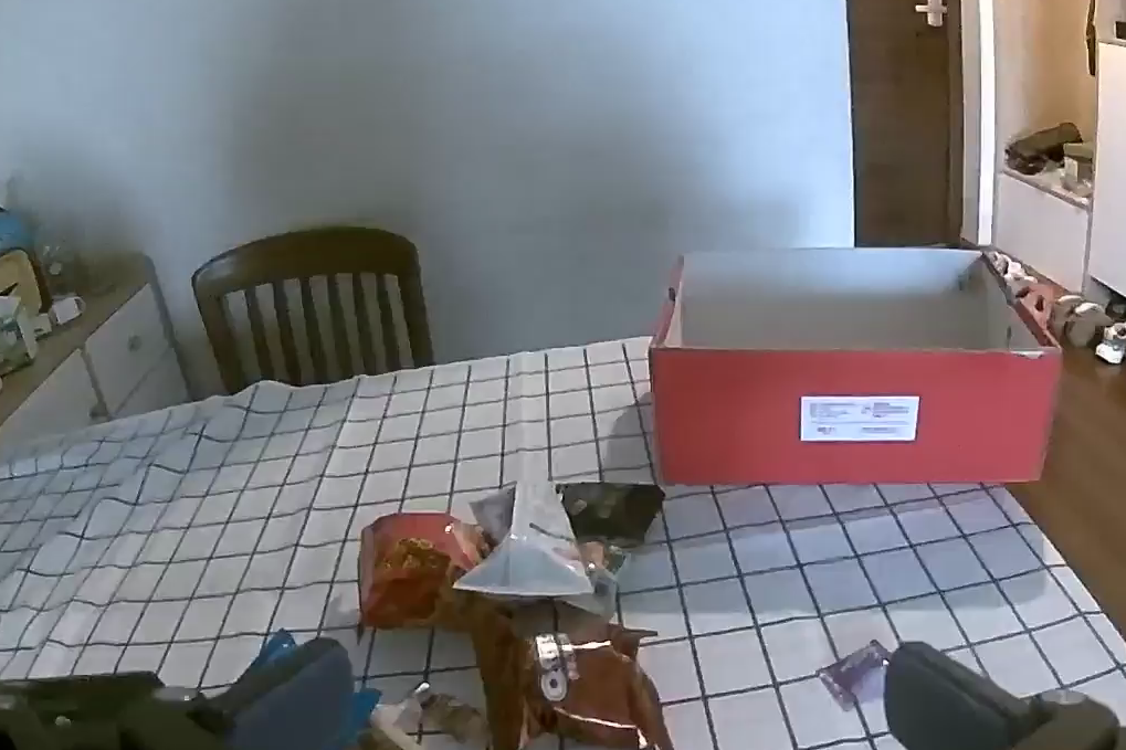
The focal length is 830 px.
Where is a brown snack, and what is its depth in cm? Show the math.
Position in the image: (557, 667)
Opposite edges: (482, 683), (649, 680)
Apparent size = sqrt((649 - 482)**2 + (683 - 680)**2) = 167 px
Real size ~ 8.2 cm
Distance = focal length * real size / apparent size = 830 * 8.2 / 167 = 40.8 cm
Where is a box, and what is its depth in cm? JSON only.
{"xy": [796, 368], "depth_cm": 52.3}
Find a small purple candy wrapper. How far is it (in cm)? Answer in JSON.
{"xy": [845, 677], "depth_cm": 41.4}
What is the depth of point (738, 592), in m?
0.487
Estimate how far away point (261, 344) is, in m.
1.374
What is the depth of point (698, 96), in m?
1.290
